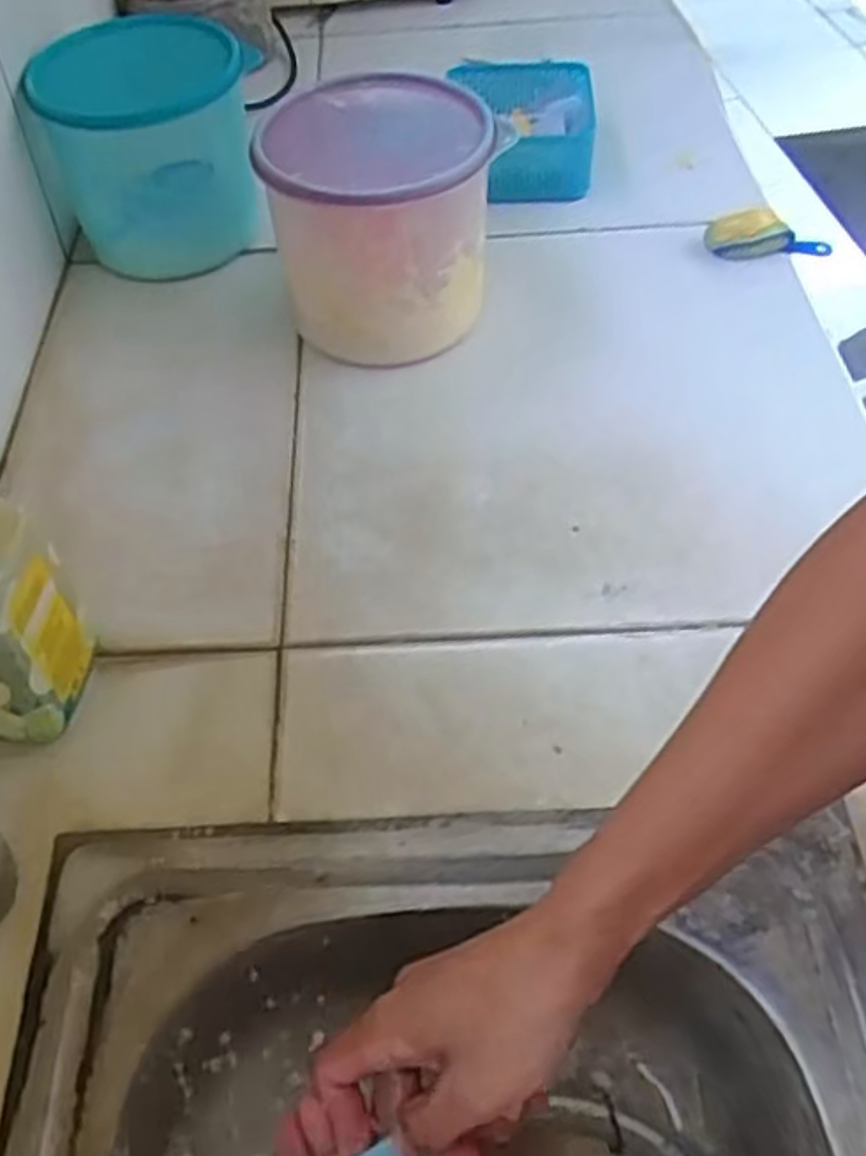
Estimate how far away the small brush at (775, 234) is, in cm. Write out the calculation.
Edge pixels: (705, 247), (829, 243)
True span across the line of sight ~ 10.1 cm
Span in pixels = sqrt((829 - 705)**2 + (247 - 243)**2) = 124 px
Focal length ~ 1000 px
Distance = focal length * true span / span in pixels = 1000 * 10.1 / 124 = 81.5 cm
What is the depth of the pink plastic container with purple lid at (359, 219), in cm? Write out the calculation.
Edge pixels: (374, 72), (374, 368)
True span across the line of sight ~ 21.8 cm
Span in pixels = 368 - 72 = 296 px
Distance = focal length * true span / span in pixels = 1000 * 21.8 / 296 = 73.6 cm
